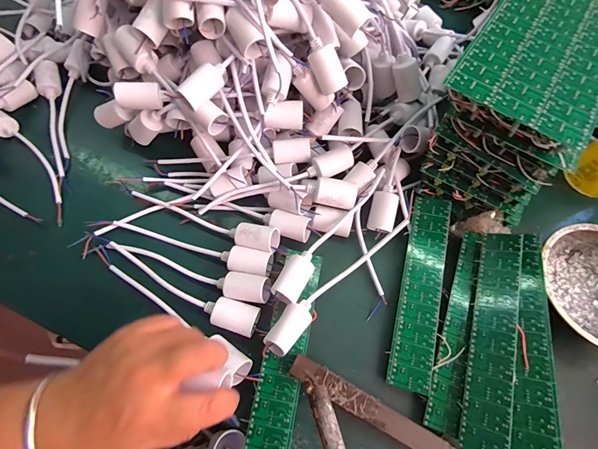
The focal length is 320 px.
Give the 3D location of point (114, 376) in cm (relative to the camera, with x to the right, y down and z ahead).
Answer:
(-12.1, 10.0, 21.4)

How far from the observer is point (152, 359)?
0.218 metres

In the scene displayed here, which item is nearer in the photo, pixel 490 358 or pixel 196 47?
pixel 490 358

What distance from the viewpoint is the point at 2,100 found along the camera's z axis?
42.2 centimetres

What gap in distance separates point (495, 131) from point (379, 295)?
19.2 centimetres

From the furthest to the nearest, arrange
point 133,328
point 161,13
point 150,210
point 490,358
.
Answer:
1. point 150,210
2. point 161,13
3. point 490,358
4. point 133,328

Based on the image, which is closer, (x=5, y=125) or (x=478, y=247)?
(x=478, y=247)

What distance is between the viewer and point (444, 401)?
0.292 meters

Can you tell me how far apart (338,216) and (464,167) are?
0.144 meters

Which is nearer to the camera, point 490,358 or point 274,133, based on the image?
point 490,358

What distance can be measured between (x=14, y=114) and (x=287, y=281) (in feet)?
1.480

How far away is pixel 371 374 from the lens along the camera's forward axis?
314 mm

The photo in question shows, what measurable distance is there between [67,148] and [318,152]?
1.076 ft

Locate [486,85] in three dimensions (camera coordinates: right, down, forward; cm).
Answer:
(14.9, -11.0, 25.6)

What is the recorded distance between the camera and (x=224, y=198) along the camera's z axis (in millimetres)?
375

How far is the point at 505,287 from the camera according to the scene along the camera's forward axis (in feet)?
1.026

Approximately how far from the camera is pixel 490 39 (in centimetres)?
28.0

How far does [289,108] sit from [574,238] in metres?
0.342

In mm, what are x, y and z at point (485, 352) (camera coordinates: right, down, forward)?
(170, 116, 295)

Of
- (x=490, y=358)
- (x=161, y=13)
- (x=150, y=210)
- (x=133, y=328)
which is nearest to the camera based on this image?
(x=133, y=328)

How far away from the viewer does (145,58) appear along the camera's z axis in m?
0.350

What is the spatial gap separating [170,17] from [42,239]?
277mm

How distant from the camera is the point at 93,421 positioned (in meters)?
0.205
